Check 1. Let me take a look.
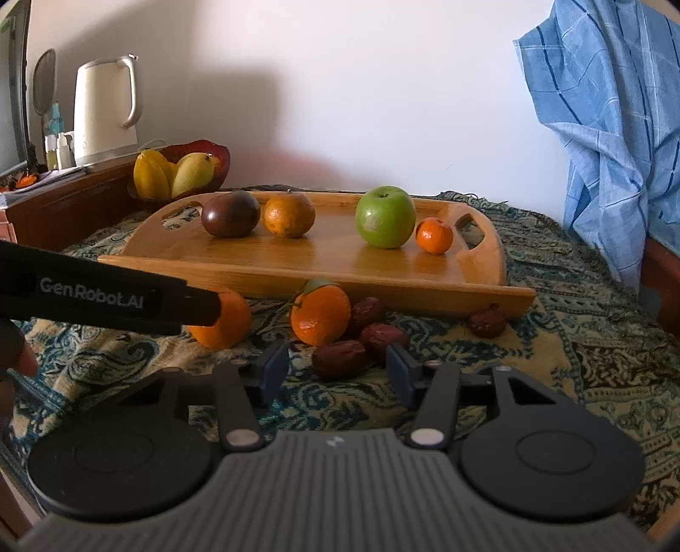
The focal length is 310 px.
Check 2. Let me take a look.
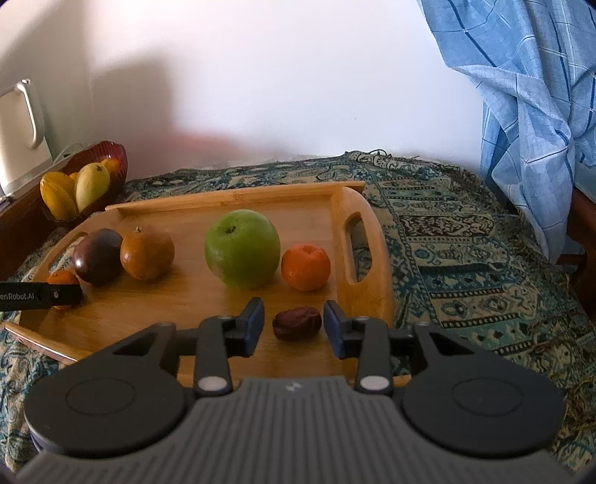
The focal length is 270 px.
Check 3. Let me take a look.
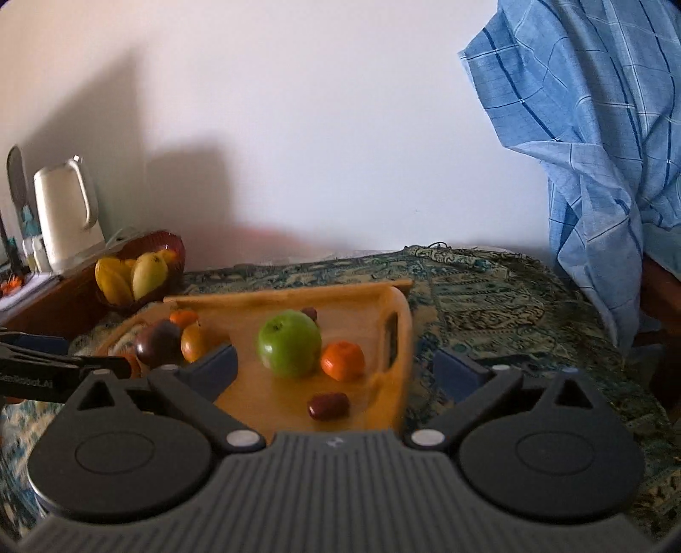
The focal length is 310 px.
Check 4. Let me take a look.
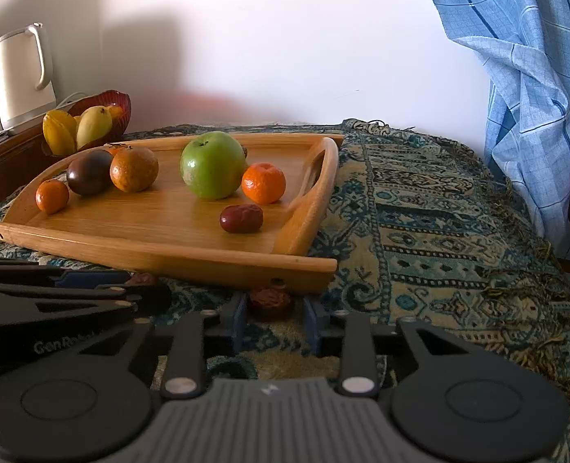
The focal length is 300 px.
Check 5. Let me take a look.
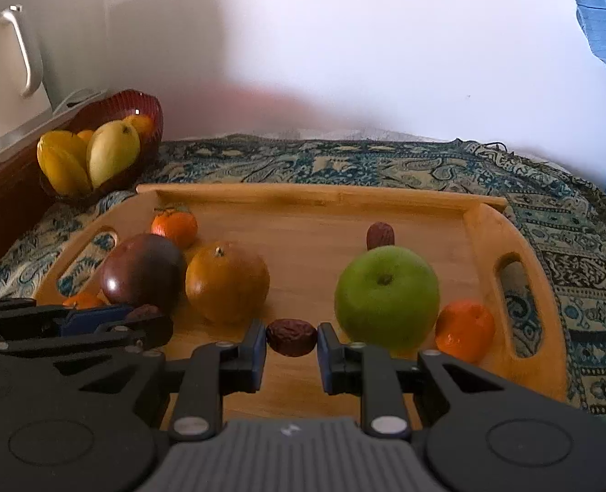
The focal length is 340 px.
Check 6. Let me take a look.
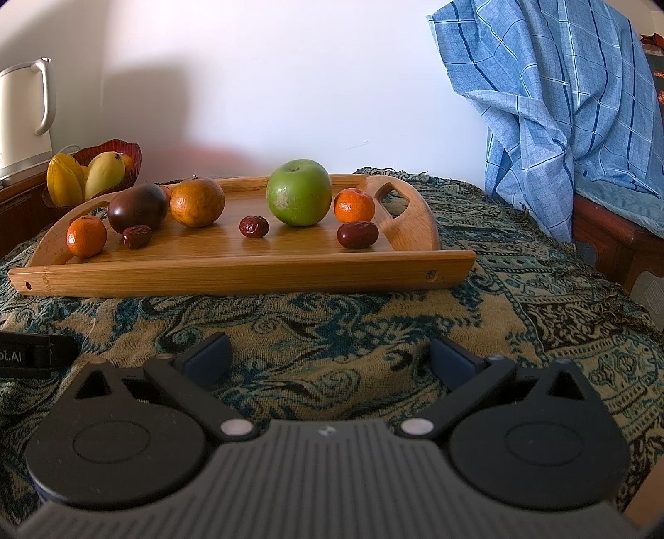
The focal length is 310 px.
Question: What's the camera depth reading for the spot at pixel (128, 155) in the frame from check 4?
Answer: Approximately 10.7 inches.

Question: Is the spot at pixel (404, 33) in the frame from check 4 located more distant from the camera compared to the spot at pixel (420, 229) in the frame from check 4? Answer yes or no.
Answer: Yes.

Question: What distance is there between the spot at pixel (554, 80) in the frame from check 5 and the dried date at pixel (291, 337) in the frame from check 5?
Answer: The distance is about 22.7 inches.

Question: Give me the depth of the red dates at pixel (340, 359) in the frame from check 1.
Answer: Roughly 6.5 inches.

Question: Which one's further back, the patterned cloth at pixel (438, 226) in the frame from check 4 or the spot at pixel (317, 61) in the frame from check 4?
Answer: The spot at pixel (317, 61) in the frame from check 4, it's more distant.

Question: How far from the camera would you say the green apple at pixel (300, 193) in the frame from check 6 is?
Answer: Maybe 9.8 inches.

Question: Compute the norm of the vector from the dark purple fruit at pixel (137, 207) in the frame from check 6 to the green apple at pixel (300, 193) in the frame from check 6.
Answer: ~6.1 inches

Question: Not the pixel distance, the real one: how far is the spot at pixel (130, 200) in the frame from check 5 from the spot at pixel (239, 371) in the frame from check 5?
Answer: That's roughly 11.2 inches.

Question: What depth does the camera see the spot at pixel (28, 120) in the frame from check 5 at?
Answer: Roughly 16.2 inches from the viewpoint.

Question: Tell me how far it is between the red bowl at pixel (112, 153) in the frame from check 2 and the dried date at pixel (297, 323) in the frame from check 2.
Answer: 21.7 inches or so.

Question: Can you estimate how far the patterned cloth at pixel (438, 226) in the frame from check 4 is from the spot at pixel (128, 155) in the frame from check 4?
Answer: The distance is about 11.9 inches.

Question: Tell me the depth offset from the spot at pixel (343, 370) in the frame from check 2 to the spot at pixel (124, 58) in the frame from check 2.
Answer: 13.0 inches.

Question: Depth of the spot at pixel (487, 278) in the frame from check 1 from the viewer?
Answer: The spot at pixel (487, 278) in the frame from check 1 sits about 8.8 inches away.

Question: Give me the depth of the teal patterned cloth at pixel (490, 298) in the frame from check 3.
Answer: It's roughly 14.6 inches from the lens.

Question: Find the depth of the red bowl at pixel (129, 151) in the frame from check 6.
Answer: Roughly 19.4 inches.

